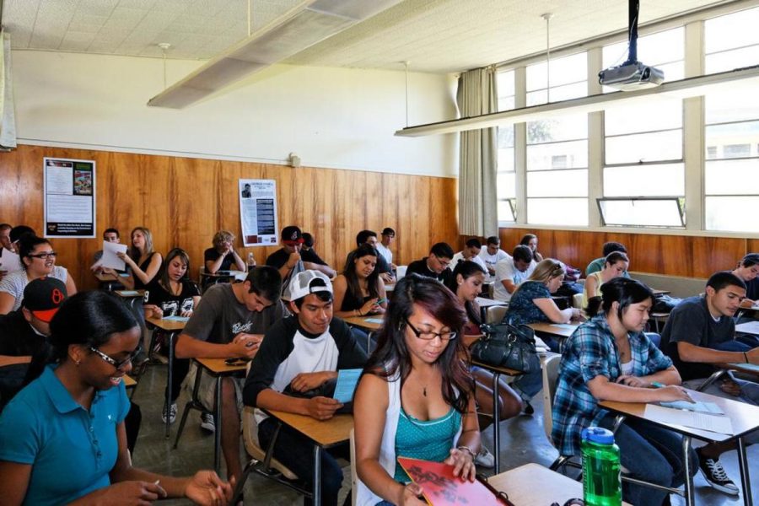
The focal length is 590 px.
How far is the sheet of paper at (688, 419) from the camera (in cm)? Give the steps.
Edges: (644, 413), (732, 426)
True span ≈ 37.2 cm
Span in the image = √((732 − 644)² + (426 − 413)²) = 89 px
Depth = focal length × true span ÷ span in the image = 590 × 37.2 ÷ 89 = 246.6 cm
